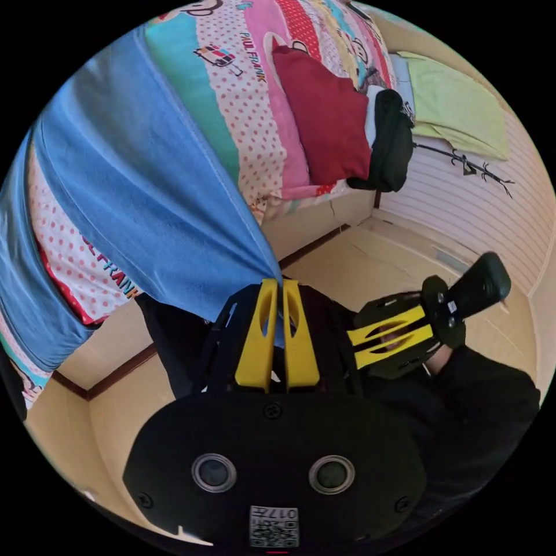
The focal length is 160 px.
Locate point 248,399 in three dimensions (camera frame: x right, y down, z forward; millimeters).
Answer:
(-12, 41, 49)

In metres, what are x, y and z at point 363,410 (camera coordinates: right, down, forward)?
(0.029, 0.045, 0.043)

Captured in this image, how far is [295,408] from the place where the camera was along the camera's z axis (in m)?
0.046

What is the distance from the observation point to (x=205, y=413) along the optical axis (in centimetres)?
4.3

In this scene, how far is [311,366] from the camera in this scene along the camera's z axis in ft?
0.219

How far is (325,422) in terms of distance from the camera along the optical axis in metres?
0.042

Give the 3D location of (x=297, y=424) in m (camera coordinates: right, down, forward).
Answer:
(0.005, 0.047, 0.042)

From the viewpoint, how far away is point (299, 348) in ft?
0.243

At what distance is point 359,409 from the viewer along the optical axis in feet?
0.143

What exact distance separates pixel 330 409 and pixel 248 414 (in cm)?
2.9

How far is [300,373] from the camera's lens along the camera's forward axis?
6.4 cm

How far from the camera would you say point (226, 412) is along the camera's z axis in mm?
44

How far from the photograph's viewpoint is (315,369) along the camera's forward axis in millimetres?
66
